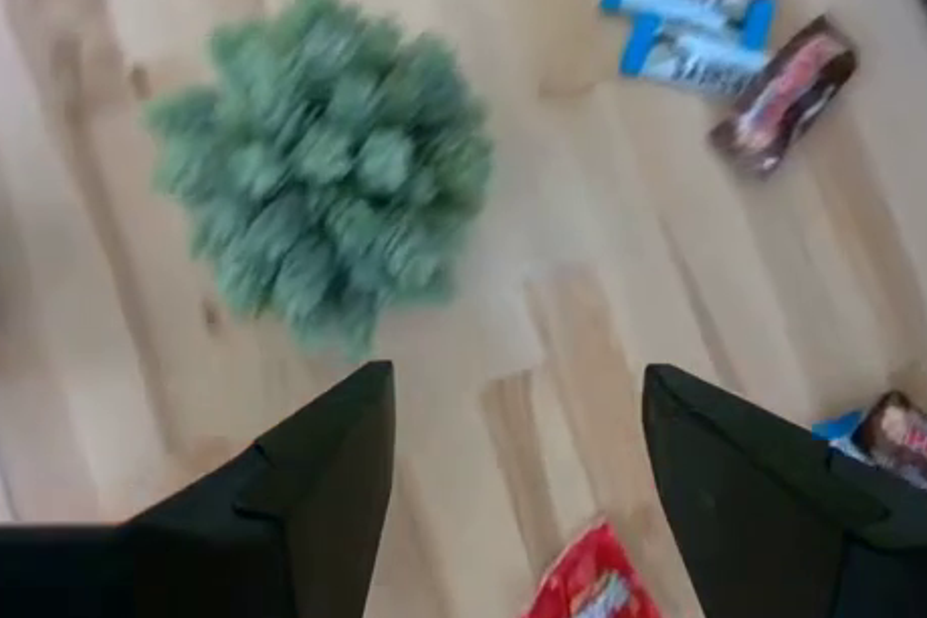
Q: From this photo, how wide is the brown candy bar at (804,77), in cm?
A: Around 3.6cm.
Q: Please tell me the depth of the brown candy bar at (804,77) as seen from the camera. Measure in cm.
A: Around 35.4cm.
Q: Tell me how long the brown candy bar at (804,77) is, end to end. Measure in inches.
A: Around 3.6in.
